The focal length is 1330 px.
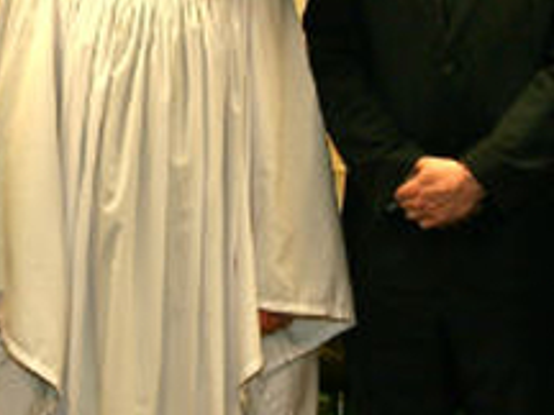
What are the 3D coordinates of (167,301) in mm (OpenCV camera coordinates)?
(-201, 172, 2459)

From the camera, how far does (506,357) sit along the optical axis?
234 centimetres

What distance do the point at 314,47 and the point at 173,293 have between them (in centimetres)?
53

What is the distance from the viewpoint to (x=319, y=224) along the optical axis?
8.15 feet

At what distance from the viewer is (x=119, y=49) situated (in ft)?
7.94

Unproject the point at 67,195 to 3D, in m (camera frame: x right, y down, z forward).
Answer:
(-0.38, -0.02, 2.42)

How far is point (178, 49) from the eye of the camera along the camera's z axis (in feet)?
7.96

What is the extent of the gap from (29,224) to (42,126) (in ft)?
0.58

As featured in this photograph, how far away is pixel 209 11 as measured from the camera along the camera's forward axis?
96.9 inches

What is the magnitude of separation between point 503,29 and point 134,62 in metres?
0.65

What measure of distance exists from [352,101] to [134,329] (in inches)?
22.6

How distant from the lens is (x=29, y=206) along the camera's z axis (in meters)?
2.37

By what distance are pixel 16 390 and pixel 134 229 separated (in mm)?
379

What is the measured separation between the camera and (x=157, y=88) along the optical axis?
2405 mm

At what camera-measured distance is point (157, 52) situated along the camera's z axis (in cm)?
242

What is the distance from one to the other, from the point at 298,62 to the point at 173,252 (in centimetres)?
43

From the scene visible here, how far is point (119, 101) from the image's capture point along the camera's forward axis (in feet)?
7.92

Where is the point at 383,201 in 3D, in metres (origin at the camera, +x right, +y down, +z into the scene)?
(0.18, -0.01, 2.35)
